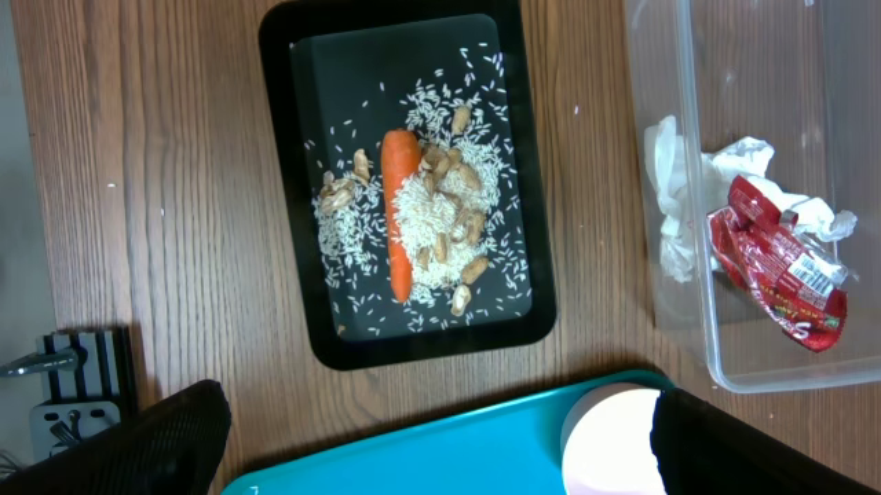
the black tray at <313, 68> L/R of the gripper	left
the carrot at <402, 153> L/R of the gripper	left
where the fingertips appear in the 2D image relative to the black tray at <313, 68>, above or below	below
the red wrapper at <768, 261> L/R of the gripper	right
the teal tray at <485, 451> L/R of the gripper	right
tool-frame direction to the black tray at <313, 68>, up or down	up
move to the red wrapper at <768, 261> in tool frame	0.223 m to the right, 0.069 m down, 0.197 m forward
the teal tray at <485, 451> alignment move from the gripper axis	0.037 m to the right, 0.251 m down
